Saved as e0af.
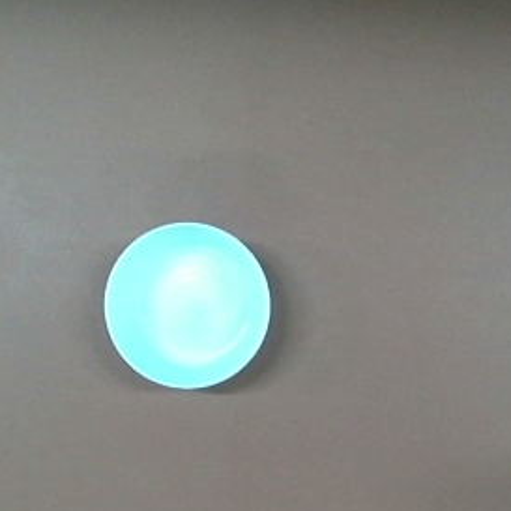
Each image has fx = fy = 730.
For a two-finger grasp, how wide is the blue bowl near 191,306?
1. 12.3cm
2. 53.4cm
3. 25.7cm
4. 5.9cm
1
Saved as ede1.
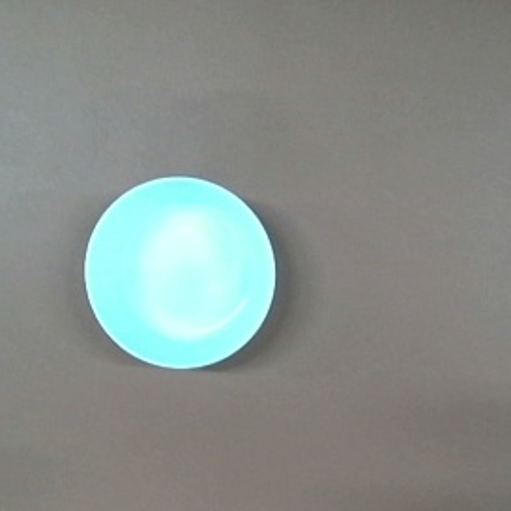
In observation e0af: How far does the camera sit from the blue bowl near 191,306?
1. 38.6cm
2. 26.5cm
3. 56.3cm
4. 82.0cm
3
